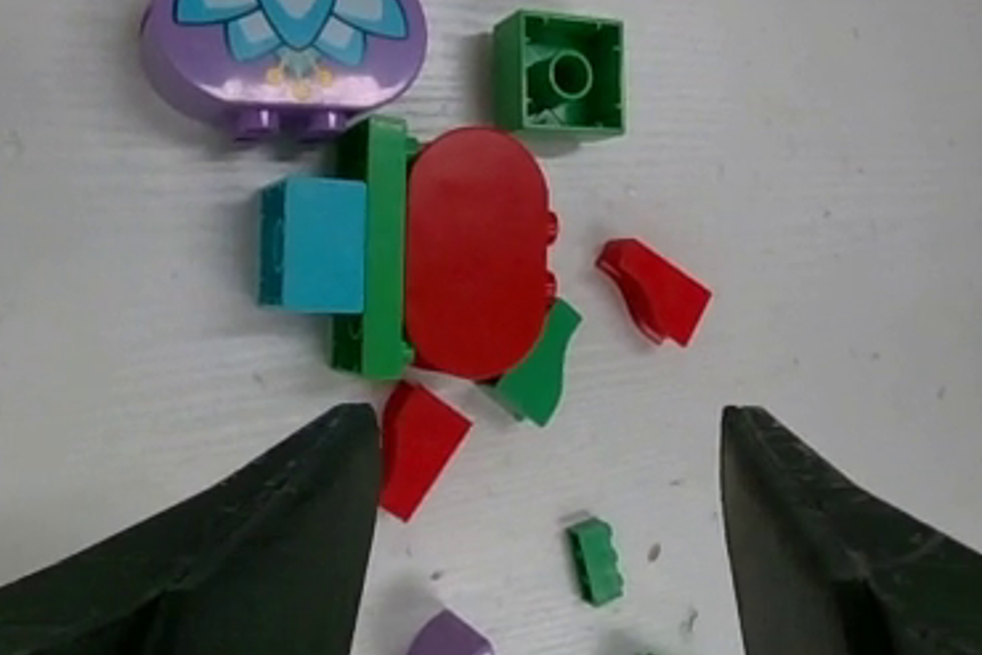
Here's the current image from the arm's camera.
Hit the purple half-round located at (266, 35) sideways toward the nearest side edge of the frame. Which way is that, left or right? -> Left.
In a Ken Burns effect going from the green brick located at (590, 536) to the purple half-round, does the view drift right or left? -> Left.
